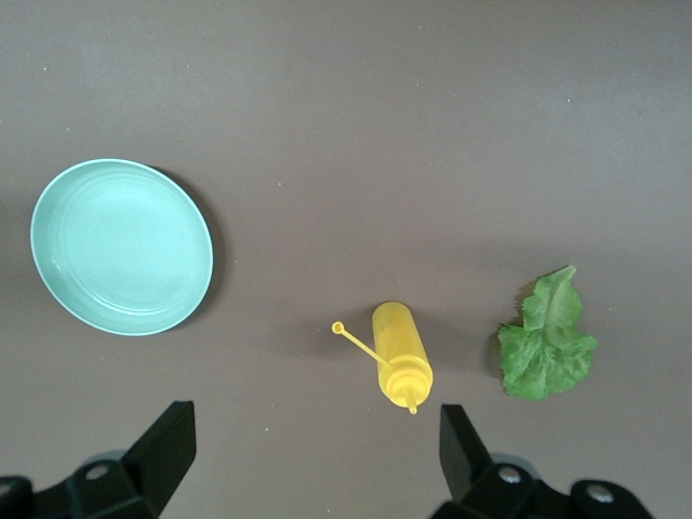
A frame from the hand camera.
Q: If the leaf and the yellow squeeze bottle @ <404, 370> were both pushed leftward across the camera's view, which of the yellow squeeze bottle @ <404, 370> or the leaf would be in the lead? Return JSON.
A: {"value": "the yellow squeeze bottle"}
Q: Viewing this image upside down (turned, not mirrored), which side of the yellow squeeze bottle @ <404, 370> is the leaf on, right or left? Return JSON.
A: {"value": "left"}
